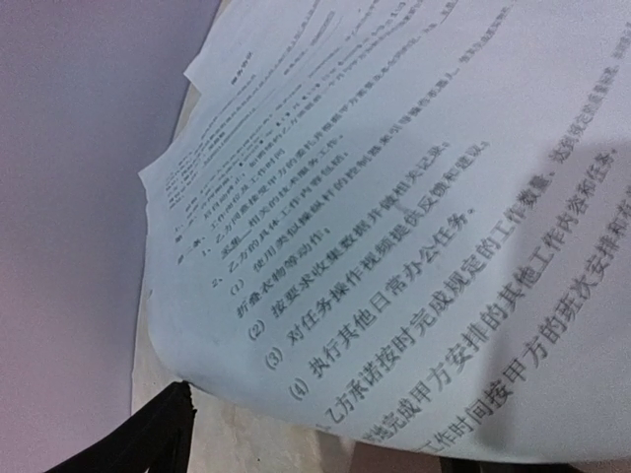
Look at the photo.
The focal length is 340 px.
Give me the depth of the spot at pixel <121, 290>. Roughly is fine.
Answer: around 28 centimeters
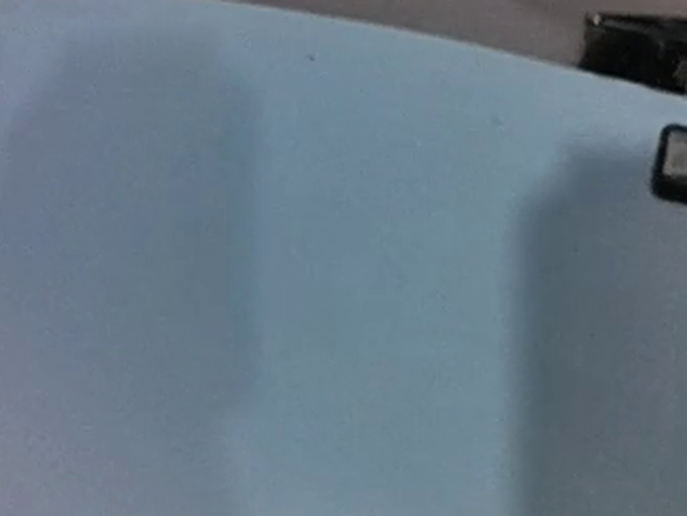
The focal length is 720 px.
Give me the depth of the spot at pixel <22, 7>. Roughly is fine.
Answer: around 13 centimeters
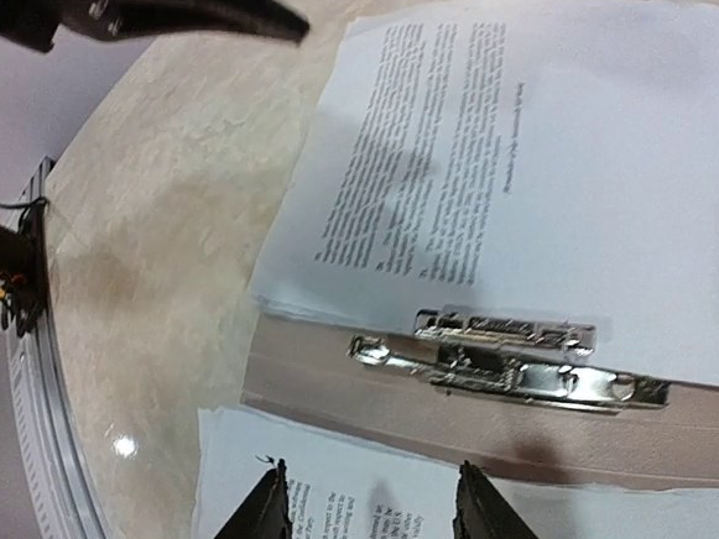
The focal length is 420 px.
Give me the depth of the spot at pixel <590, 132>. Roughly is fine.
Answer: around 18 centimeters
